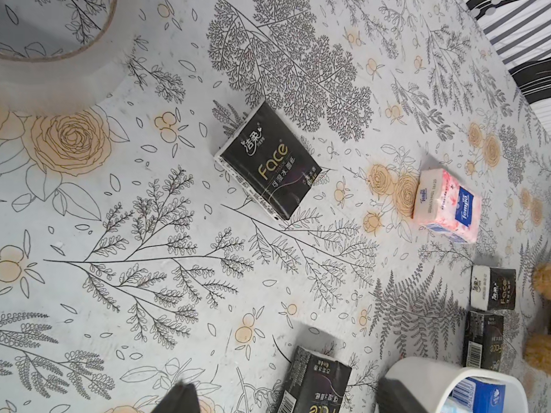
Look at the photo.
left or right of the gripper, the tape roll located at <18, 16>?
Left.

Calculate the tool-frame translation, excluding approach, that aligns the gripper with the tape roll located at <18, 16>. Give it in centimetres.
Left 13.4 centimetres / up 10.5 centimetres.

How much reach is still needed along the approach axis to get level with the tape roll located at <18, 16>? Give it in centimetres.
12.1 centimetres.

